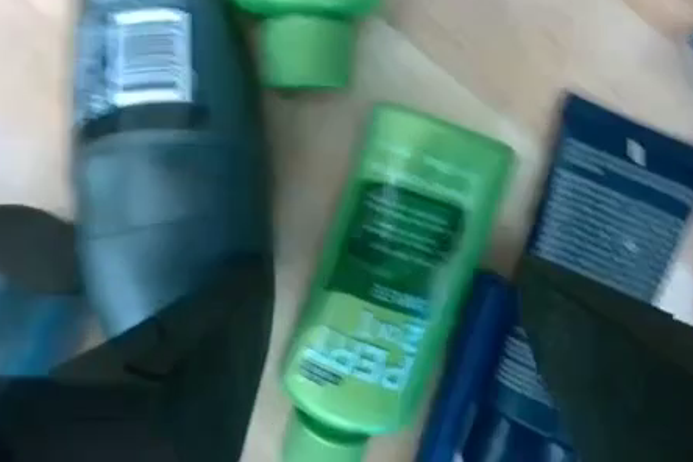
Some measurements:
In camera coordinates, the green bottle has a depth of 5 in.
